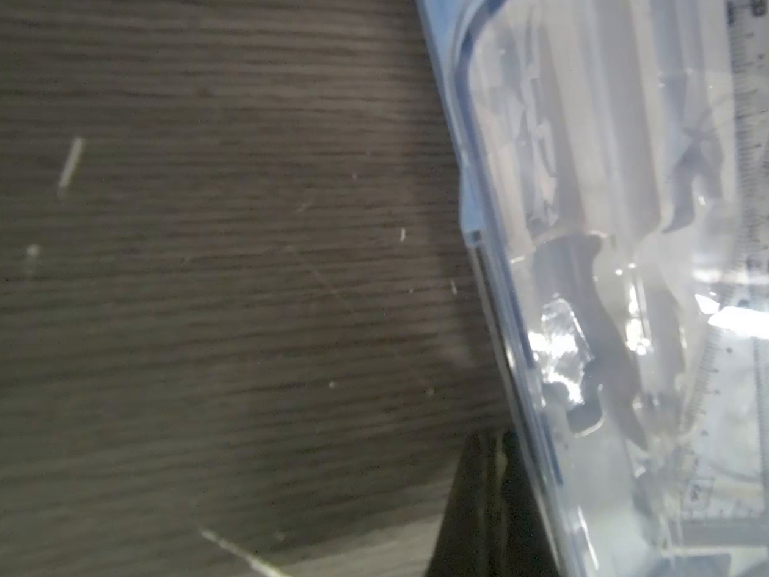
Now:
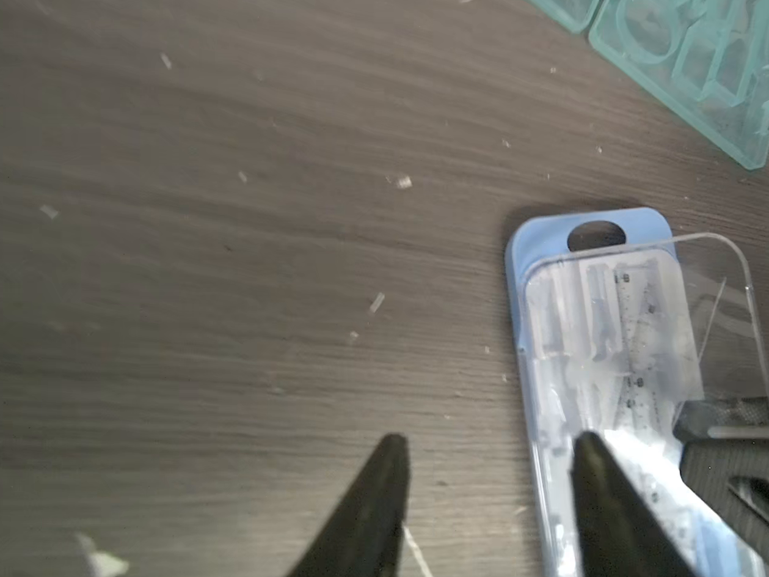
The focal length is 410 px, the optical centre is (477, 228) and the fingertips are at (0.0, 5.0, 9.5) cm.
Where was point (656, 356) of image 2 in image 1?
out of view
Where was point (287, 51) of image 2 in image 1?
out of view
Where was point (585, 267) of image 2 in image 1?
out of view
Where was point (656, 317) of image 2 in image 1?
out of view
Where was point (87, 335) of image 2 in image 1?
out of view
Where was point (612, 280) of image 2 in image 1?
[720, 14]
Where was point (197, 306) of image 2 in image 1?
out of view
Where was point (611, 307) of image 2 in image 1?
[714, 90]
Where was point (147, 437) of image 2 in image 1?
out of view
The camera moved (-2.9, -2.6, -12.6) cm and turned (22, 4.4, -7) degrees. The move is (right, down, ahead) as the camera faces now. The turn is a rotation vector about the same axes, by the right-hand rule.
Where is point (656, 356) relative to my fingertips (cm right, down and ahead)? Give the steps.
Same point in image 1: out of view, so can't triangulate
Depth ≈ 21.4 cm
Right of the camera ≈ 9.3 cm
Down from the camera ≈ 6.2 cm
Offset = (right, down, depth) − fingertips = (9.3, 6.2, 21.4) − (0.0, 5.0, 9.5) = (9.3, 1.2, 11.9) cm
Between the fingers? no
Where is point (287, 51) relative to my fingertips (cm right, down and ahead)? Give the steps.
Same point in image 1: out of view, so can't triangulate
Depth ≈ 19.5 cm
Right of the camera ≈ -9.1 cm
Down from the camera ≈ -7.9 cm
Offset = (right, down, depth) − fingertips = (-9.1, -7.9, 19.5) − (0.0, 5.0, 9.5) = (-9.1, -12.9, 10.0) cm
Between the fingers? no
